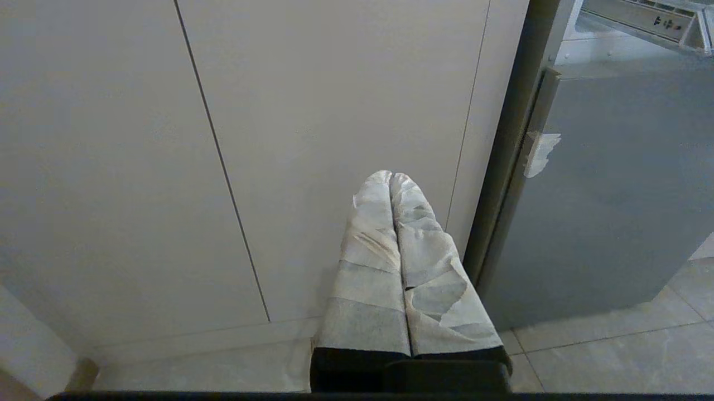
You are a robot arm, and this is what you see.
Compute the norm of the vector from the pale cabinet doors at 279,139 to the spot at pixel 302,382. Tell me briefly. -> Approximately 0.675m.
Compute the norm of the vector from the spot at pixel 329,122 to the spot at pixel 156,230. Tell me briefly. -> Approximately 0.405m.
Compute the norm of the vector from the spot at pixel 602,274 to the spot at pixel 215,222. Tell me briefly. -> Approximately 0.970m.
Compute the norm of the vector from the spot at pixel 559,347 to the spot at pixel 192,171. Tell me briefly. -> Approximately 1.088m.
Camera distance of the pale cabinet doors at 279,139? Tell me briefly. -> About 0.640m from the camera.
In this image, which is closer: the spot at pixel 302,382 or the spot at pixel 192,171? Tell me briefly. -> Looks like the spot at pixel 192,171.
